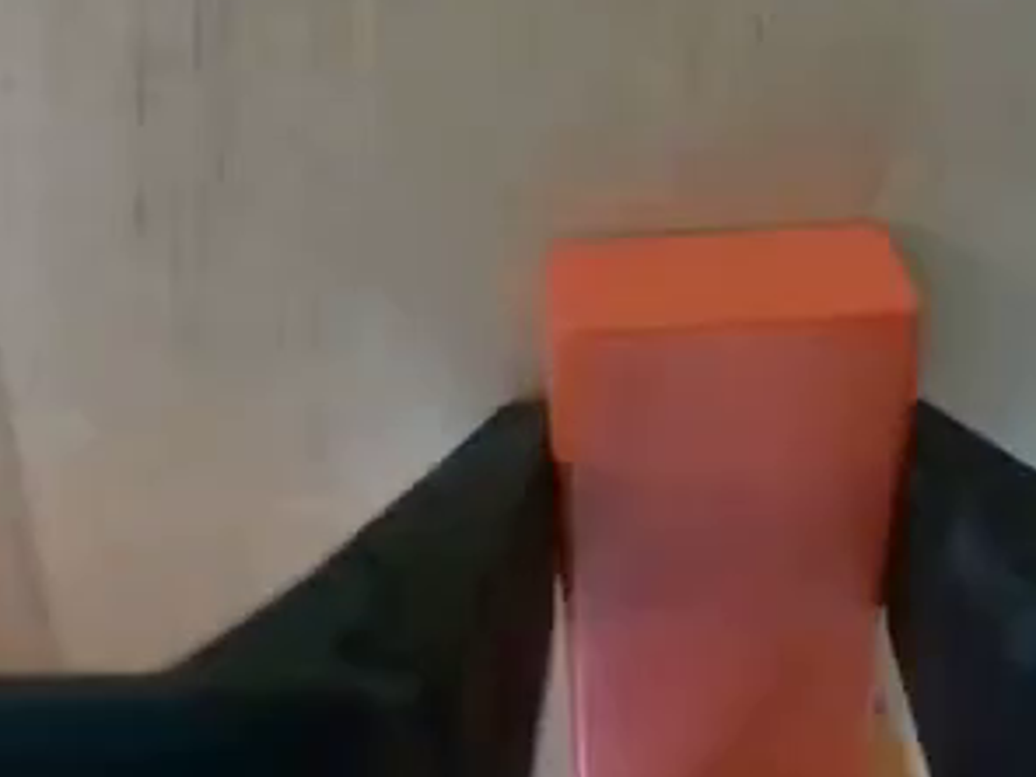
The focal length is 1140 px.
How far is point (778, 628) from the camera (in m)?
0.097
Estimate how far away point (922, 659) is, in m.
0.089
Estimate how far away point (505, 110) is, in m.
0.089
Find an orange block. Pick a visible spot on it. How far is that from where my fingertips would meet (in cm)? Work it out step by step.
Where the fingertips would meet: at (721, 459), depth ≈ 11.0 cm
Orange block: at (729, 337), depth ≈ 8.5 cm
Ahead = object depth - fingertip depth = 8.5 - 11.0 = -2.5 cm
Right of the fingertips ≈ -0.2 cm
Down from the fingertips ≈ -1.3 cm
Distance = √(ahead² + right² + down²) = √((-2.5)² + (-0.2)² + (-1.3)²) = 2.8 cm
